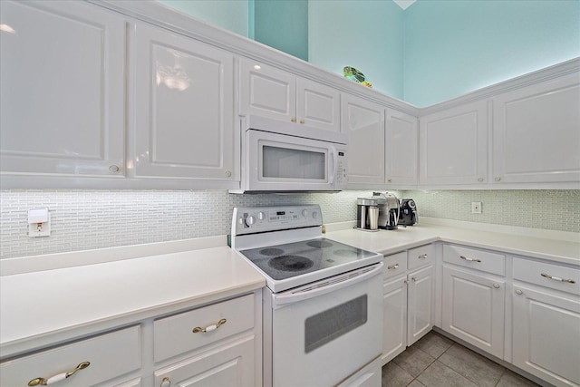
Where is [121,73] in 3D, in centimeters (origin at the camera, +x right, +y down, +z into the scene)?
(-74, -53, 97)

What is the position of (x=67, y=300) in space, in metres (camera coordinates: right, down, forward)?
(-0.78, 0.38, 0.77)

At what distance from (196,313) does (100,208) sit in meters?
0.82

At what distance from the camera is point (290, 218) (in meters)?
1.62

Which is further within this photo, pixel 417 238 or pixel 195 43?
pixel 417 238

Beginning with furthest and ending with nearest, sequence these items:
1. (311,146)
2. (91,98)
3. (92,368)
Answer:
(311,146) > (91,98) > (92,368)

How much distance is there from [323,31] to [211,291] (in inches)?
94.1

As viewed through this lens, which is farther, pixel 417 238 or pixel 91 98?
pixel 417 238

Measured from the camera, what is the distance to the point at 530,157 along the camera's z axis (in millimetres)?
1628

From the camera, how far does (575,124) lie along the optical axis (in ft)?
4.76

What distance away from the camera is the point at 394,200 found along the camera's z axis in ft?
7.05

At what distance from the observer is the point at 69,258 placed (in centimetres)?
108

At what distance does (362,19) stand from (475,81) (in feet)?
4.37

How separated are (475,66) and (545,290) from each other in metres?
2.06

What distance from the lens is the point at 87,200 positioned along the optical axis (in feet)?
3.73

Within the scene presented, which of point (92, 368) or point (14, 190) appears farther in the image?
point (14, 190)

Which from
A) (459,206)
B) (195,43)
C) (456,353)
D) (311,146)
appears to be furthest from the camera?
(459,206)

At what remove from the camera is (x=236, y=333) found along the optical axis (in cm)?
91

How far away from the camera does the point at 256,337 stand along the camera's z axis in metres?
0.95

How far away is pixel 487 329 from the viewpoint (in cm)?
159

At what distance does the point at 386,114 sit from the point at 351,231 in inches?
44.2

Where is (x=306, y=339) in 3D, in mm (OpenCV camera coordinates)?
(78, 679, 1025)

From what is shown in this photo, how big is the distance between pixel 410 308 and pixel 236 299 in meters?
1.40
